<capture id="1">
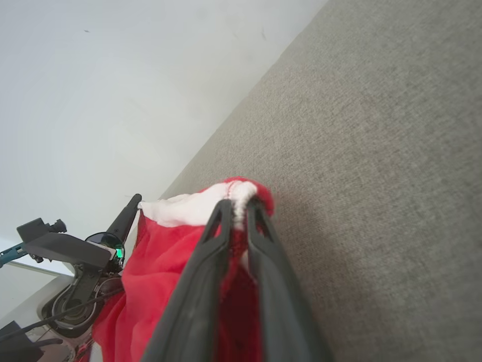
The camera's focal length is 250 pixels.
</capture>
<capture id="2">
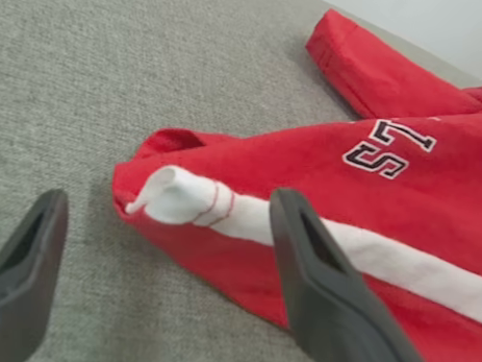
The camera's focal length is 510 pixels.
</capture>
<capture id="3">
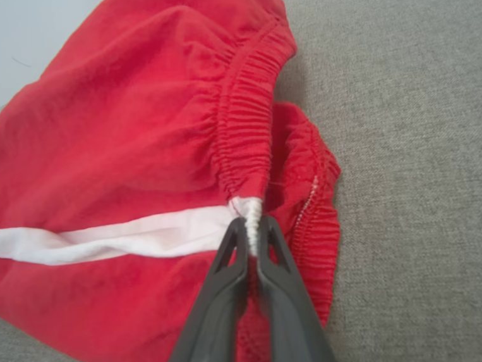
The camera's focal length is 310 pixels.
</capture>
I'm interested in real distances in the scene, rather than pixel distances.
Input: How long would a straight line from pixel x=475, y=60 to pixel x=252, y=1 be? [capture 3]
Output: 10.4 cm.
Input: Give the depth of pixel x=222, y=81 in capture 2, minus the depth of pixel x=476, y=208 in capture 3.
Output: 12.1 cm.
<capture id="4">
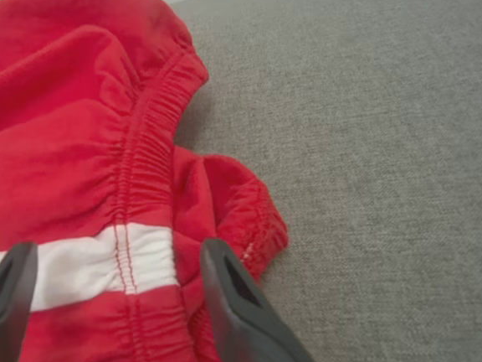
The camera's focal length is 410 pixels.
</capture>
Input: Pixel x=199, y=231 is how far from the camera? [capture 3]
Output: 12.8 cm.
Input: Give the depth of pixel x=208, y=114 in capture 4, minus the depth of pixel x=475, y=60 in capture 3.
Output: 7.3 cm.
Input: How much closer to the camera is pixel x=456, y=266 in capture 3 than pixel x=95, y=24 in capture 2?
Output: 9.9 cm.
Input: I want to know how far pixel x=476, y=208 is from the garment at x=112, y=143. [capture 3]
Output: 15.2 cm.
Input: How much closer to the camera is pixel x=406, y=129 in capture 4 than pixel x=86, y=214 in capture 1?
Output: 63.1 cm.
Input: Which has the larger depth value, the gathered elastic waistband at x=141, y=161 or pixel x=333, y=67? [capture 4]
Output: Pixel x=333, y=67.
